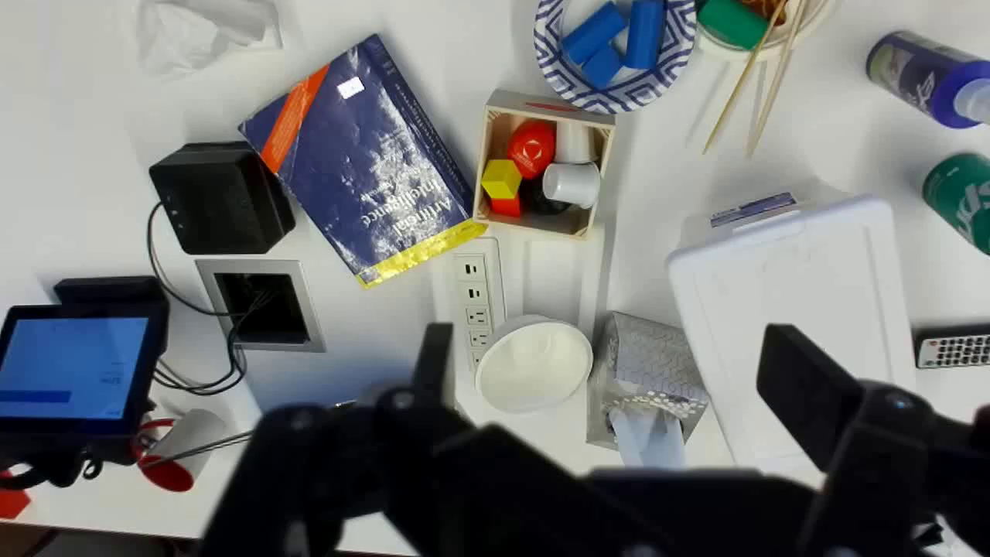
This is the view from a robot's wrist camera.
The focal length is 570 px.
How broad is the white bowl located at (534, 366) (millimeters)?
139 millimeters.

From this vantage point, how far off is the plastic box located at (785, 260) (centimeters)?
54.3 centimeters.

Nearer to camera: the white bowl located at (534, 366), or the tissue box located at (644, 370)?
The tissue box.

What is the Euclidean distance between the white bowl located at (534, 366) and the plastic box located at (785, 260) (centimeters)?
37.5 centimeters.

